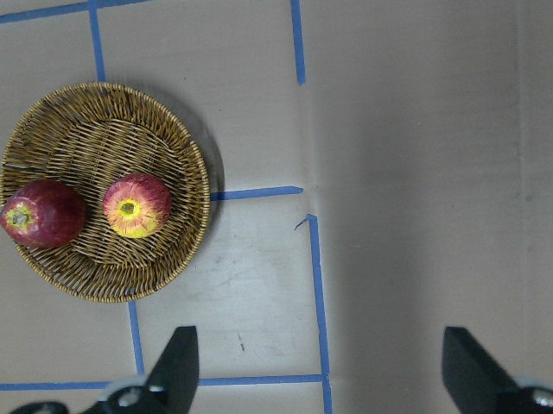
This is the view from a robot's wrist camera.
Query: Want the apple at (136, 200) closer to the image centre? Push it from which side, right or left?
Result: left
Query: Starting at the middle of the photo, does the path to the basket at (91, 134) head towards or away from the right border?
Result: away from
